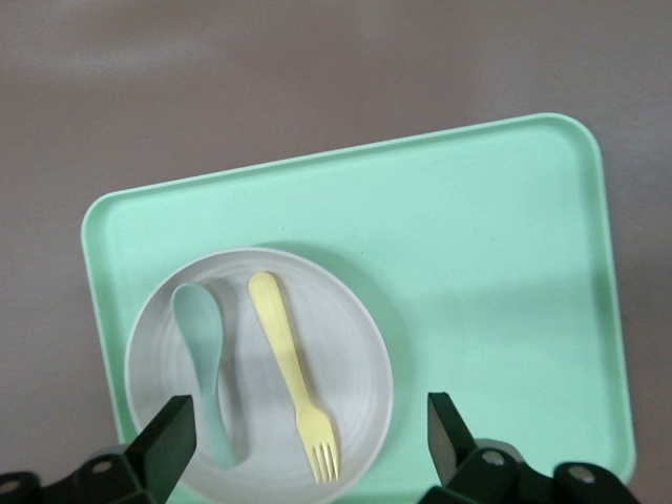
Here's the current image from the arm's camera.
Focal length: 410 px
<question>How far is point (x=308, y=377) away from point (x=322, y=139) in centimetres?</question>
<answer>17.7 cm</answer>
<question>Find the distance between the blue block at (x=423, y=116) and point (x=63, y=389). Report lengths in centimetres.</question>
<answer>I'd need a view that shows the blue block, and this one doesn't.</answer>
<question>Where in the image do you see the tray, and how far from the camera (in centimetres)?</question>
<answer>(x=473, y=263), 28.6 cm</answer>
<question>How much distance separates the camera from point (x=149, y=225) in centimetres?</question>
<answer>31.7 cm</answer>
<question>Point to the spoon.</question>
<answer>(x=205, y=358)</answer>
